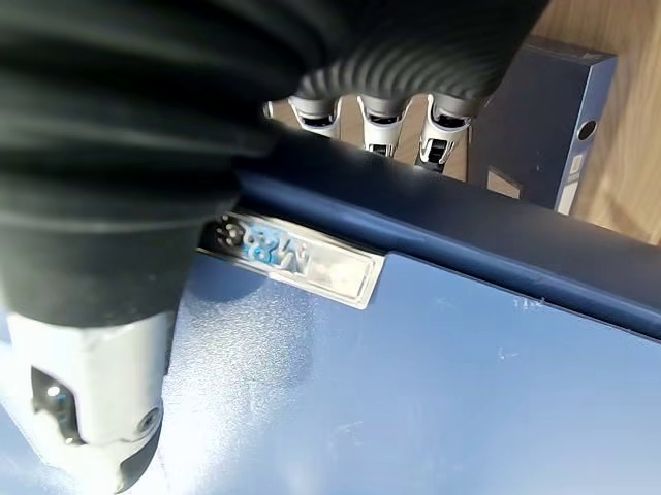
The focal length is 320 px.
What depth would a depth sensor at the camera report for the point at (191, 384), in inches? Format: JSON
Answer: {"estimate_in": 5.1}
Tell me how far into the scene the point at (94, 169) sits, measured from the camera. In inches, please. Format: JSON
Answer: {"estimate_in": 1.9}
Relative to the point at (89, 419), how far back does the point at (234, 451) sit, in inches? Format: JSON
Answer: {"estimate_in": 2.7}
nearer the camera? the point at (457, 73) or the point at (252, 393)
Format: JSON
Answer: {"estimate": "point at (457, 73)"}
Along the viewing direction, how far away is the point at (192, 363), in inches? Format: JSON
Answer: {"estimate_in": 4.9}
In three-dimensional space, how far apart are the point at (89, 419) and the point at (94, 169), in inches? Format: JSON
Answer: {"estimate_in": 2.3}
